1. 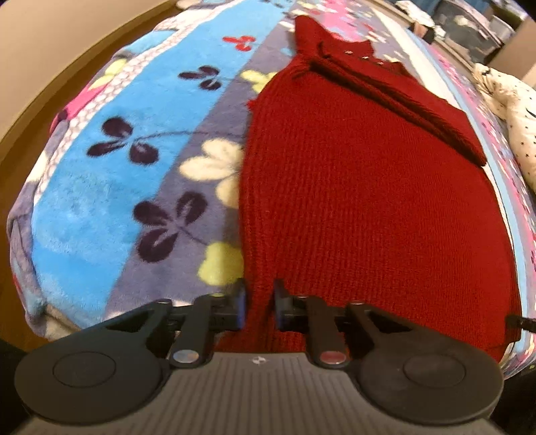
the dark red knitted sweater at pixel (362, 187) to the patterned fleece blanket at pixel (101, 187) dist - 23.1 centimeters
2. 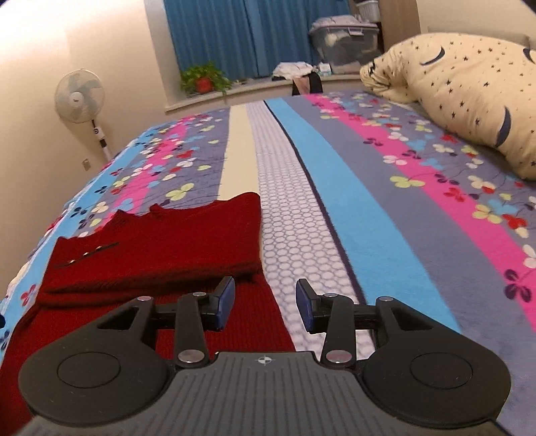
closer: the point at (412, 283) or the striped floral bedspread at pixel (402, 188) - the point at (412, 283)
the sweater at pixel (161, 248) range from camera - 36.4 centimeters
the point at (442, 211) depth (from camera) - 38.4 centimeters
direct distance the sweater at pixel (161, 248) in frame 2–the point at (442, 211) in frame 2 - 49.4 centimeters
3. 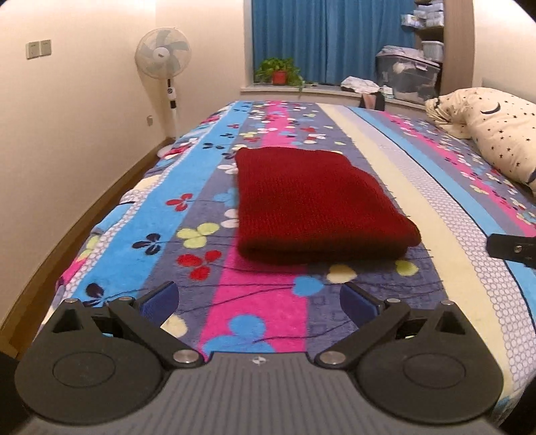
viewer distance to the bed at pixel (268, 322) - 26.8 centimeters
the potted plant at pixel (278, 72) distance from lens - 199.4 centimeters
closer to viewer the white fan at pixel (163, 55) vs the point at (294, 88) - the white fan at pixel (163, 55)
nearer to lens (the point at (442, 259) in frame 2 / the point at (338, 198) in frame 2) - the point at (442, 259) in frame 2
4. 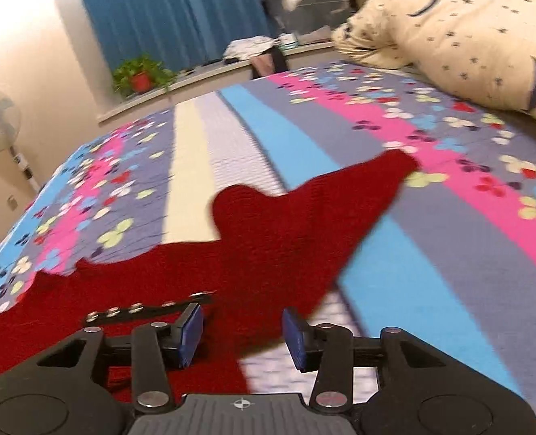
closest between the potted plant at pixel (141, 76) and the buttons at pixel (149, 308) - the buttons
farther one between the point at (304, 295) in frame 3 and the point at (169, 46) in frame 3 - the point at (169, 46) in frame 3
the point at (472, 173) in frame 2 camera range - 48.0 centimeters
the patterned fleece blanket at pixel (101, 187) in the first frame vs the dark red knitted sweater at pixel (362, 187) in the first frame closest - the patterned fleece blanket
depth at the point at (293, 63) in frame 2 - 184.3 centimeters
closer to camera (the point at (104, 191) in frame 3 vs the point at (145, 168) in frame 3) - the point at (104, 191) in frame 3
